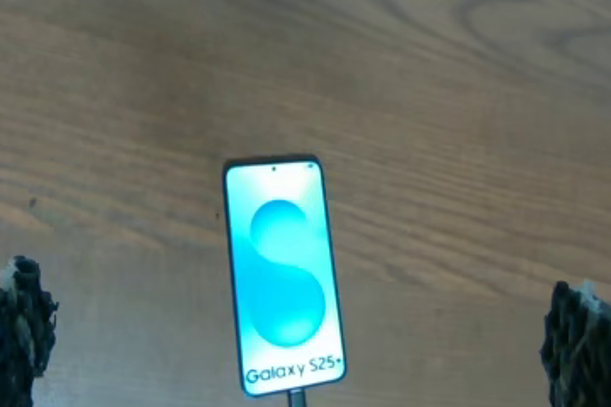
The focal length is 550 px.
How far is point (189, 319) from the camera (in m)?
0.373
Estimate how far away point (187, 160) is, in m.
0.400
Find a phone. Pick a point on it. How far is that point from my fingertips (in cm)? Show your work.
Where the fingertips would meet: pixel (297, 320), depth ≈ 9.5 cm
Phone: pixel (289, 328), depth ≈ 38.3 cm
Forward = object depth − fingertip depth = 38.3 − 9.5 = 28.8 cm
Right of the fingertips ≈ -0.9 cm
Down from the fingertips ≈ 10.7 cm
Distance = √(forward² + right² + down²) = √(28.8² + (-0.9)² + 10.7²) = 30.7 cm
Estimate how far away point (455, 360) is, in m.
0.423
